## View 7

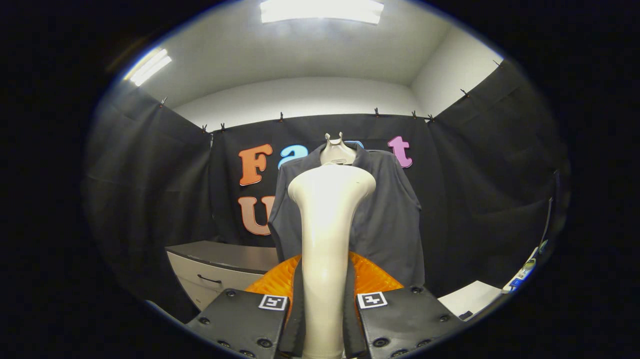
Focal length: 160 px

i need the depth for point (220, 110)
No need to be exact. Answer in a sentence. The distance from the camera to point (220, 110) is 2.0m.
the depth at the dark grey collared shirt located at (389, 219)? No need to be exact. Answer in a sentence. From the viewpoint of this photo, the dark grey collared shirt located at (389, 219) is 0.5m away.
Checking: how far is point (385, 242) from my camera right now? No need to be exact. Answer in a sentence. The camera is separated from point (385, 242) by 0.4m.
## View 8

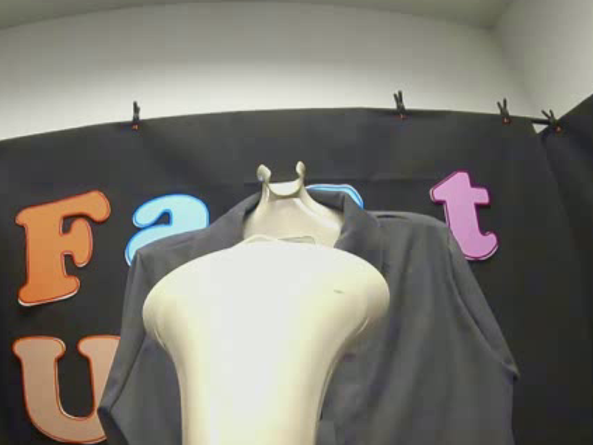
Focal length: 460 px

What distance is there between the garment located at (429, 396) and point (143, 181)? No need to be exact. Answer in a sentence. The garment located at (429, 396) and point (143, 181) are 1.1m apart.
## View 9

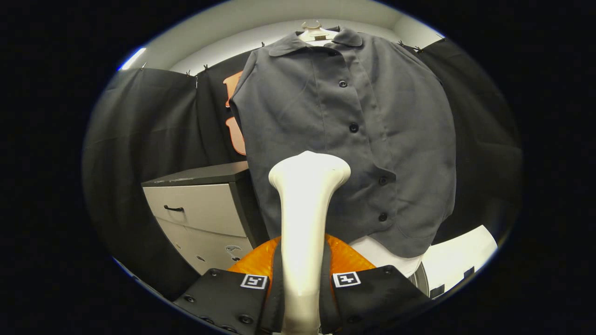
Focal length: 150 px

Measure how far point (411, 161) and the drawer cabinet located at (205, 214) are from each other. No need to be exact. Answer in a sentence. Point (411, 161) and the drawer cabinet located at (205, 214) are 0.5m apart.
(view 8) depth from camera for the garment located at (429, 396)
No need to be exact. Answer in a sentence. The depth at the garment located at (429, 396) is 0.5m.
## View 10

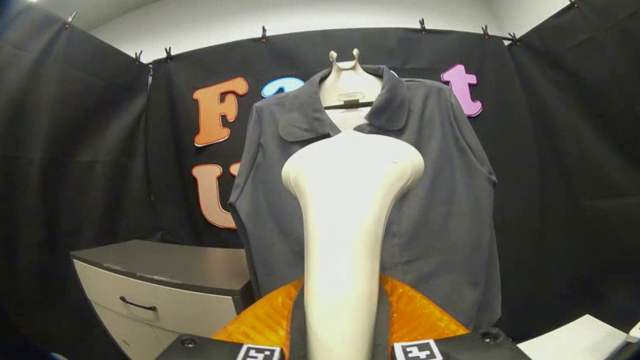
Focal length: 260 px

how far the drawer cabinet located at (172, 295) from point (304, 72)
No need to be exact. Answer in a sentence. The drawer cabinet located at (172, 295) and point (304, 72) are 1.2m apart.
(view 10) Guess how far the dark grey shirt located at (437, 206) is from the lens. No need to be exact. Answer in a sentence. The dark grey shirt located at (437, 206) lies at roughly 0.4m from the camera.
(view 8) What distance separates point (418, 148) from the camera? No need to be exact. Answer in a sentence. The distance from the camera to point (418, 148) is 1.4m.
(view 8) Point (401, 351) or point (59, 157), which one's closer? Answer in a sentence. Of point (59, 157) and point (401, 351), the lower depth value goes to point (401, 351).
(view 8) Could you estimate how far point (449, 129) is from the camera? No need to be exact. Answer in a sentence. Point (449, 129) is at a depth of 1.5m.
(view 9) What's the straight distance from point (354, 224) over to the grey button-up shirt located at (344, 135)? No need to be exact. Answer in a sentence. As the crow flies, point (354, 224) to the grey button-up shirt located at (344, 135) is 0.2m.
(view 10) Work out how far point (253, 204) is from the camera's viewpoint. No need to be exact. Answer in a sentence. Point (253, 204) appears at a camera distance of 0.4m.
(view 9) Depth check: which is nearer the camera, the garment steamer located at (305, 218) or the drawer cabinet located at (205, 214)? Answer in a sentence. Depth-wise, of the garment steamer located at (305, 218) and the drawer cabinet located at (205, 214), the nearer is the garment steamer.
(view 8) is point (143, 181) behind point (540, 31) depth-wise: no
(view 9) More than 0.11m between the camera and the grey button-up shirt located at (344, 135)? yes
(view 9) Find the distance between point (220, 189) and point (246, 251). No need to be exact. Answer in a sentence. The direct distance between point (220, 189) and point (246, 251) works out to 0.2m.
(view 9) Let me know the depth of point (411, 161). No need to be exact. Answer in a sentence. The camera is separated from point (411, 161) by 0.2m.
